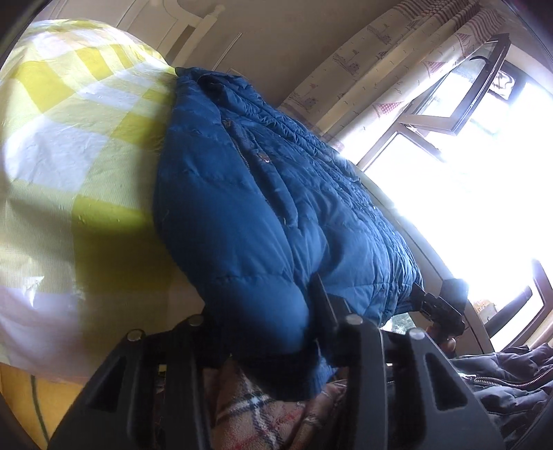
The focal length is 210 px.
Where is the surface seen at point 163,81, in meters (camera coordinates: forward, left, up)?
(0.261, 0.191, 0.249)

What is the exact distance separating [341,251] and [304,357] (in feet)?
0.298

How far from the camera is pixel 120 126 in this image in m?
0.106

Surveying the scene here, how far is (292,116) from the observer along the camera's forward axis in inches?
42.54

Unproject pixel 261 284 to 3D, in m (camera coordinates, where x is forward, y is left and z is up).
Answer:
(0.077, 0.005, -0.021)

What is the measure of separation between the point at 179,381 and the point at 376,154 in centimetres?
141.4

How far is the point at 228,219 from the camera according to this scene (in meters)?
0.083

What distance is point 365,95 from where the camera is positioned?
746 mm

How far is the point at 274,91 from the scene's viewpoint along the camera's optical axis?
121.0 cm

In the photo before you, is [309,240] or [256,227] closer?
[256,227]

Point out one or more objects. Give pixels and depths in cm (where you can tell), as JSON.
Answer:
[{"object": "open window", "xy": [460, 104]}, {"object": "dark jacket", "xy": [512, 384]}, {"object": "blue quilted puffer jacket", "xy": [263, 215], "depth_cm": 9.6}]

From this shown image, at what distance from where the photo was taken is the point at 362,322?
0.243ft

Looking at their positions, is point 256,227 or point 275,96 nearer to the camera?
point 256,227

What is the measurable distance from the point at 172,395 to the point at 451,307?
45.6 centimetres

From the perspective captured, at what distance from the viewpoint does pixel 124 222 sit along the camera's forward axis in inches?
2.72

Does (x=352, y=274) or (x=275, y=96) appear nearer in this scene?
(x=352, y=274)

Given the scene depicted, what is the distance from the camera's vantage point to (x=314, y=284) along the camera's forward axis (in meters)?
0.106

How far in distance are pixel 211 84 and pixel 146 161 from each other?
0.250 meters
